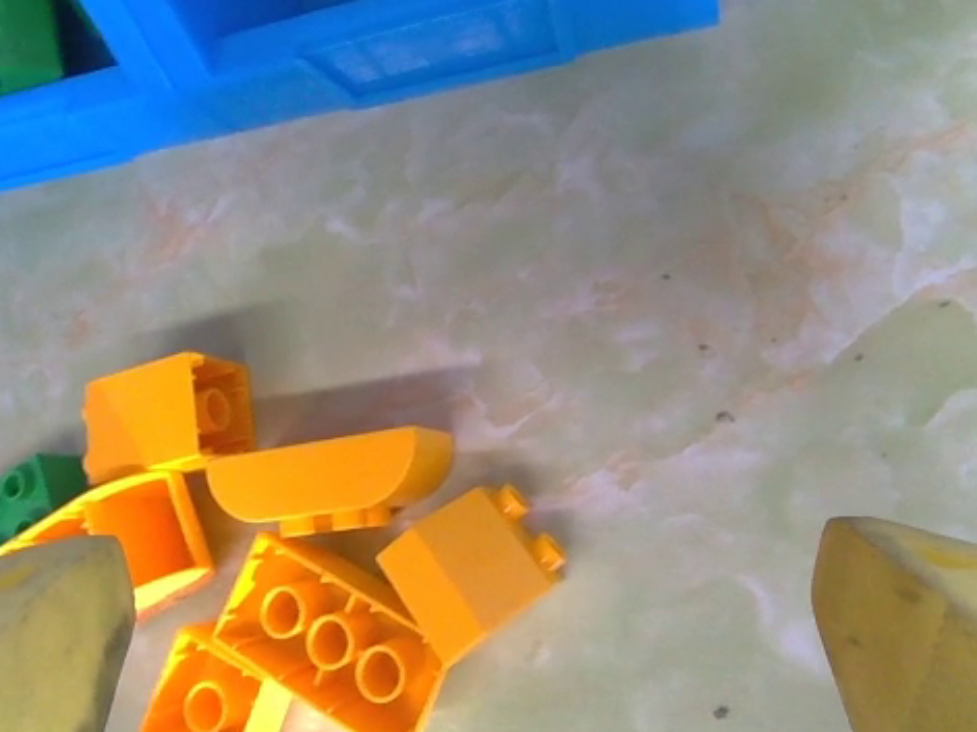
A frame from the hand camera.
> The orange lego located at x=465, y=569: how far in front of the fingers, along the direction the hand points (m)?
0.079 m
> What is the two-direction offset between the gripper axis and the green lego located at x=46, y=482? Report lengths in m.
left by 0.133 m, down by 0.104 m
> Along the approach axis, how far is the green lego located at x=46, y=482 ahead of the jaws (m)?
0.134 m
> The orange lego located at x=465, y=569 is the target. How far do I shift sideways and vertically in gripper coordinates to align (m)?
right by 0.001 m, down by 0.083 m
